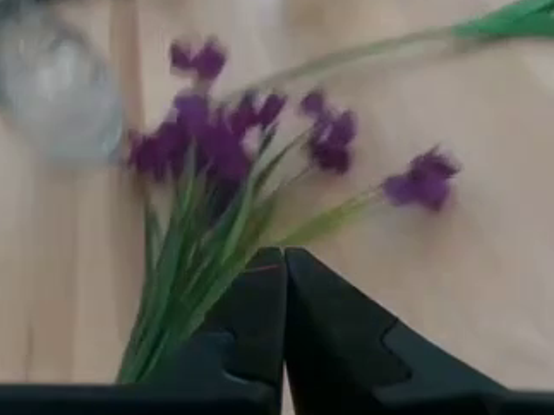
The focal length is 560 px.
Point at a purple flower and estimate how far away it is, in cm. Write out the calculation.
Location: (421, 186)
Endpoints: (398, 205), (455, 163)
Size in pixels = sqrt((455 - 398)^2 + (205 - 163)^2) = 71 px
Actual size ≈ 3.3 cm
Depth = focal length * actual size / size in pixels = 560 * 3.3 / 71 = 26.0 cm
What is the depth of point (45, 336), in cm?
28.3
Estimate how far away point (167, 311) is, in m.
0.262
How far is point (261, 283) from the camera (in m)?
0.086
